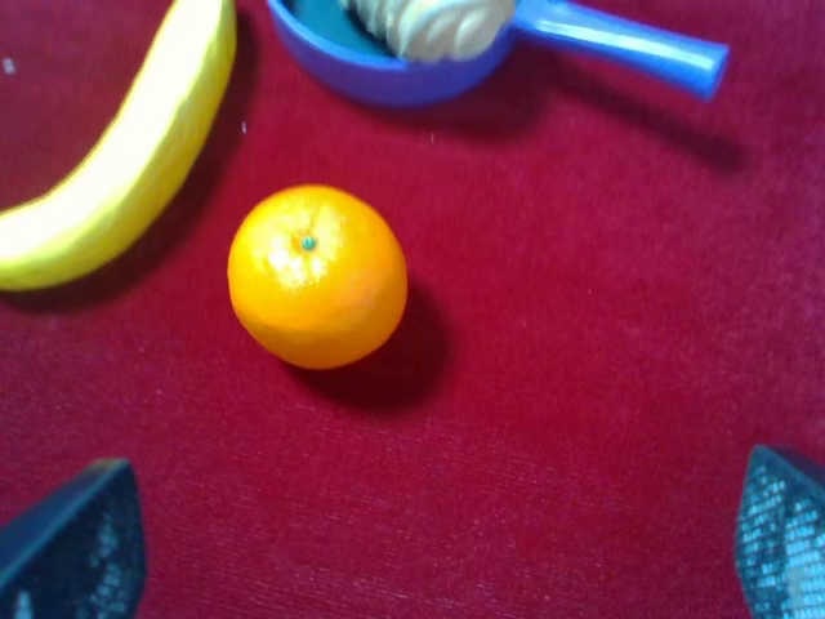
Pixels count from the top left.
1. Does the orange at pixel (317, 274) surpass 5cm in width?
Yes.
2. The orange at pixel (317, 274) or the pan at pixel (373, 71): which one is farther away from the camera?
The pan.
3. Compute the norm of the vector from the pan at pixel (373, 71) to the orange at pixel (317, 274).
12.5cm.
